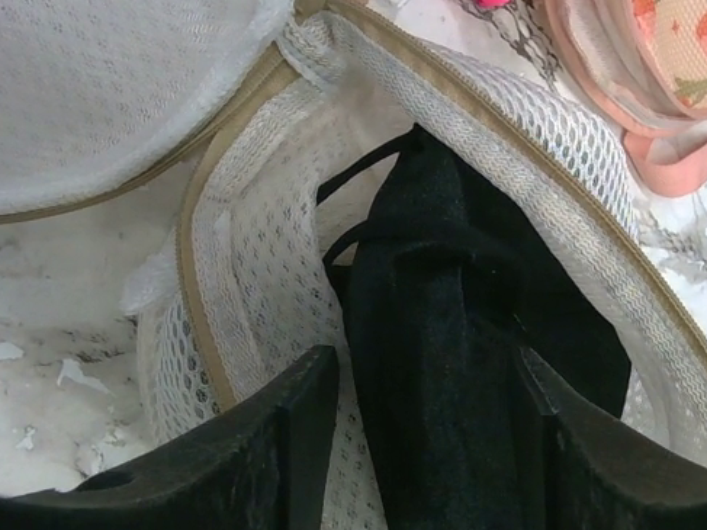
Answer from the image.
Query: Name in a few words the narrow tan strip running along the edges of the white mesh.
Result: A zipper
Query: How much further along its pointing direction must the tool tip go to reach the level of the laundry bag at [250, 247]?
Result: Approximately 0.019 m.
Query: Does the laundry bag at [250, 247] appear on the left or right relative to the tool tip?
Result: Left.
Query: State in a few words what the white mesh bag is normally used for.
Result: Holding clothes during washing
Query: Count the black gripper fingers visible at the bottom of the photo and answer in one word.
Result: Two
